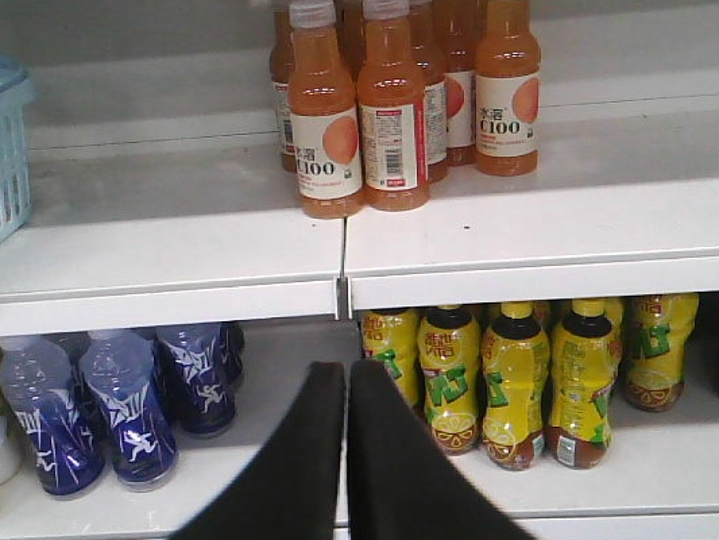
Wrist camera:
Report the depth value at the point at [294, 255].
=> Roughly 59.1 cm
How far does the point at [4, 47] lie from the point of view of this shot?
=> Roughly 80.5 cm
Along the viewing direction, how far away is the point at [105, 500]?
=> Roughly 75.9 cm
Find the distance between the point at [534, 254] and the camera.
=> Roughly 55.7 cm
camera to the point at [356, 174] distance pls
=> Roughly 64.0 cm
